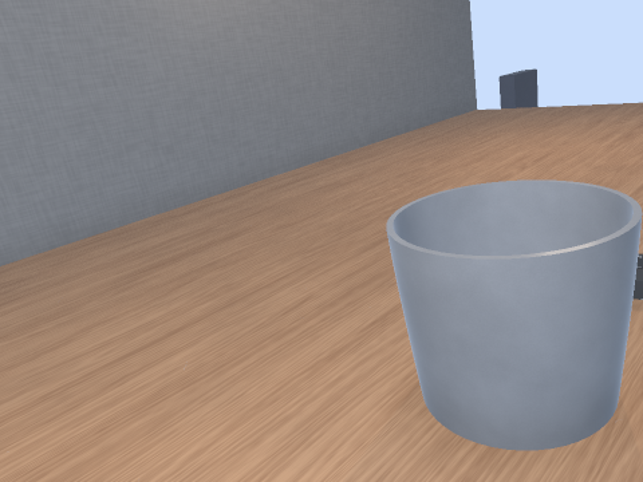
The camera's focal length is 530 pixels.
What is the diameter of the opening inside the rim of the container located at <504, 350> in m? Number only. 0.13
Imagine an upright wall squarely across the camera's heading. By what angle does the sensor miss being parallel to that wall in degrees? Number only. 19
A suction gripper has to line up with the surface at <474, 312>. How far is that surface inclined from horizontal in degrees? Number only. 86
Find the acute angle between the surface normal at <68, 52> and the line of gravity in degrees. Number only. 90
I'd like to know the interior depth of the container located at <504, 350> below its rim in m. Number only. 0.11
